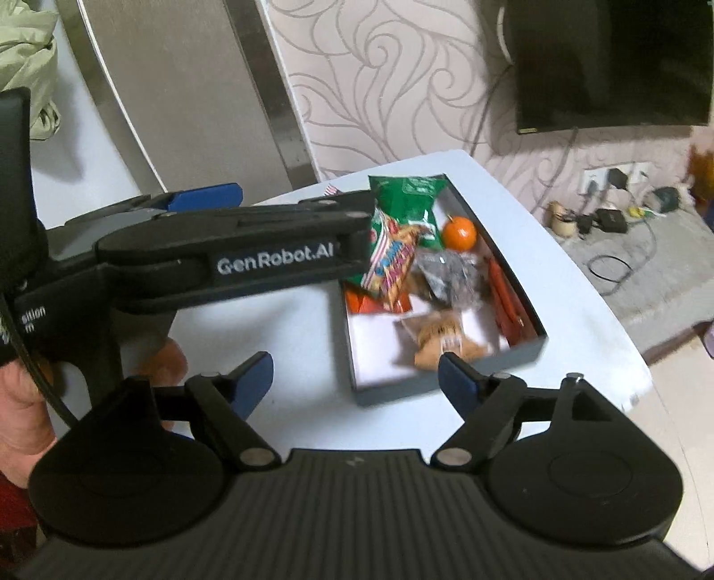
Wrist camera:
Q: Determine whether the white table seen at <286, 330> is positioned at a distance of less than 6 inches from the camera.
A: No
Q: Between the green packet seen at <408, 203> and the red-and-green packet seen at <391, 259>, how far is it? (Unit: inches) Reply in plain English.
A: The 3D distance between the red-and-green packet seen at <391, 259> and the green packet seen at <408, 203> comes to 4.3 inches.
Q: Find the depth of the red-and-green packet seen at <391, 259>. (Unit: inches) Reply in plain English.
A: Looking through the camera, the red-and-green packet seen at <391, 259> is about 12.0 inches away.
Q: how far away is the orange fruit seen at <460, 232> from the camera in this shot
(Unit: inches) Reply in plain English.
A: The camera's distance to the orange fruit seen at <460, 232> comes out to 14.3 inches.
Q: Which is the more distant of the dark-walled box seen at <417, 383> and the green packet seen at <408, 203>? Reply in plain English.
A: As for the dark-walled box seen at <417, 383> and the green packet seen at <408, 203>, the farther away is the green packet.
Q: Work out which of the tan wrapped pastry seen at <442, 339> and point <85, 170> is closer to the camera. Reply in plain English.
A: Weighing the tan wrapped pastry seen at <442, 339> against point <85, 170> for camera distance, the nearer is the tan wrapped pastry seen at <442, 339>.
Q: How far from the camera would you say point <371, 439> is? (Unit: inches) Reply in plain English.
A: The camera's distance to point <371, 439> comes out to 10.3 inches.
Q: How far back from the lens is point <213, 96>? (Unit: inches) Reply in plain English.
A: The camera is separated from point <213, 96> by 20.4 inches.
